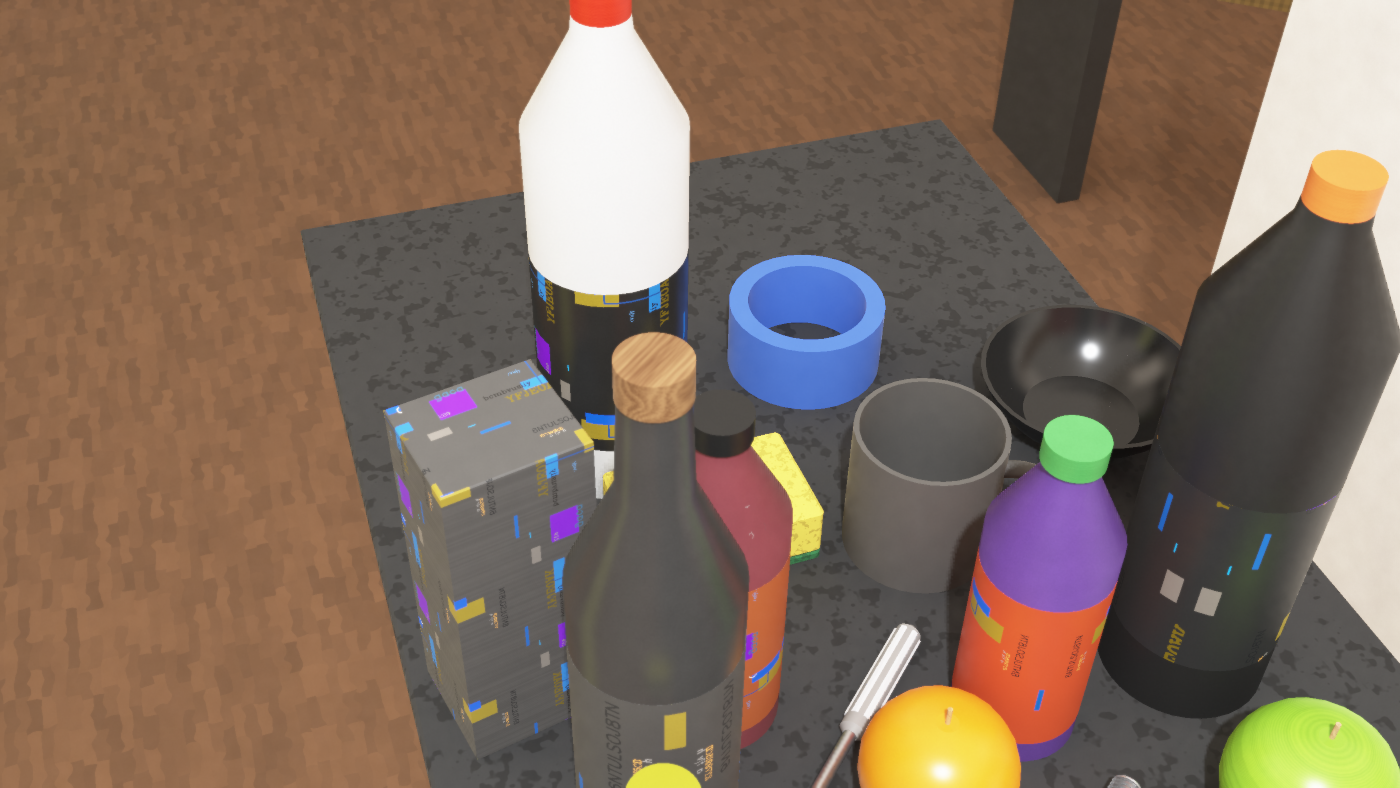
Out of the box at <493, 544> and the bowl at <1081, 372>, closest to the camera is the box.
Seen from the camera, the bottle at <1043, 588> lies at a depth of 68 cm.
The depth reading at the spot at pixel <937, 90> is 299 cm.
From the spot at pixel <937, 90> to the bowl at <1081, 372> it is 209 cm.
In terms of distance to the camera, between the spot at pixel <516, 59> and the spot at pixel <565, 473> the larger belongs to the spot at pixel <516, 59>.
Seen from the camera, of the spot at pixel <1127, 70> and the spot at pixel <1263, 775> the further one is the spot at pixel <1127, 70>.
